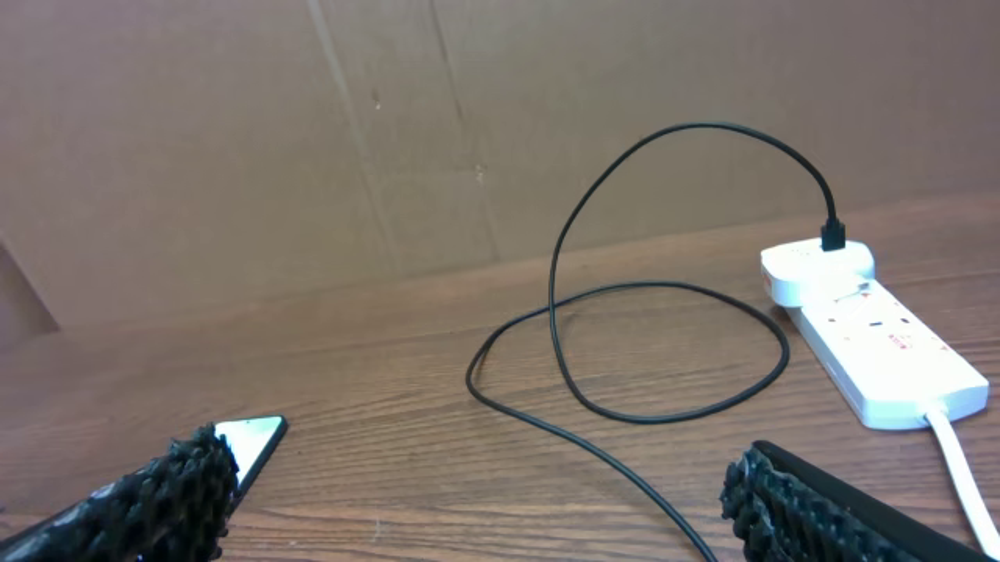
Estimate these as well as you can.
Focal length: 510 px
If the end effector travels 7 in straight along where it's pointed, does it stop short of the phone? yes
Should the end effector go left or right so it's aligned with the phone? Reply in plain English. It's left for the phone.
